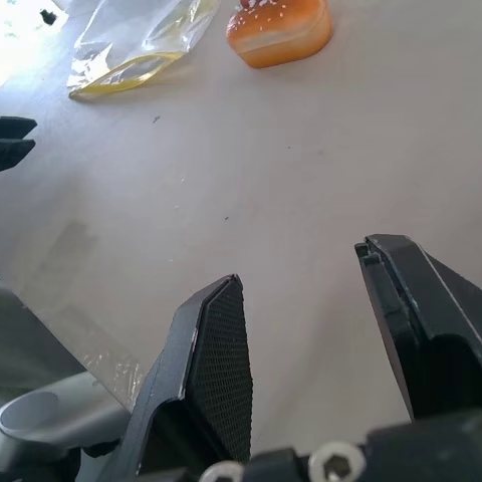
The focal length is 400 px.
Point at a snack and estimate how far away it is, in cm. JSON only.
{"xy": [279, 31], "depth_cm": 26.0}
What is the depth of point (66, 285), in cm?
27.6
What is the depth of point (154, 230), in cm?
25.6
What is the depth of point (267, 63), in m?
0.290
